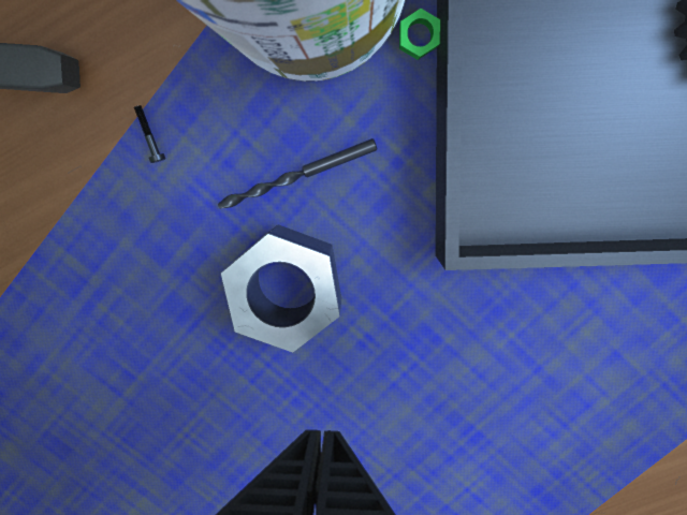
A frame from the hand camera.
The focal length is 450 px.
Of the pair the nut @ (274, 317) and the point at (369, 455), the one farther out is the point at (369, 455).
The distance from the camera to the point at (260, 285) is 7.1 inches.
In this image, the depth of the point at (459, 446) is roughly 7.7 inches.
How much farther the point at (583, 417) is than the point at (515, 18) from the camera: 1.5 inches.
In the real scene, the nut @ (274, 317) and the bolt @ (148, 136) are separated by 3.2 inches, point to point.
